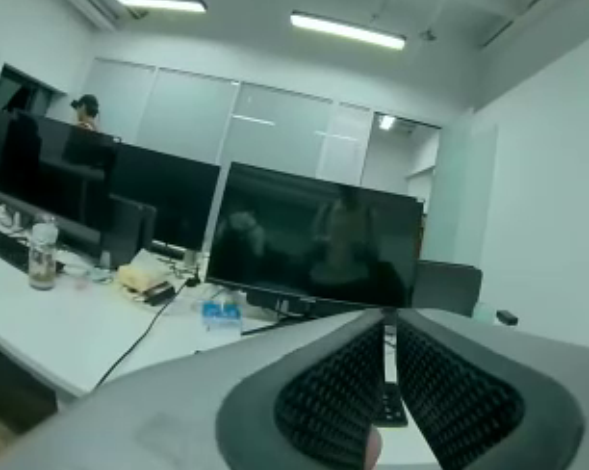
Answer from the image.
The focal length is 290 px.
Please report the distance between the lens and pixel (187, 43).

Somewhere near 10.9 ft.

What's the depth to pixel (145, 79)?

11.4 ft, roughly.

From the camera, how far is pixel (189, 147)?

Approximately 11.3 ft.

I'd like the distance from the camera to pixel (486, 191).

Close to 7.5 ft.

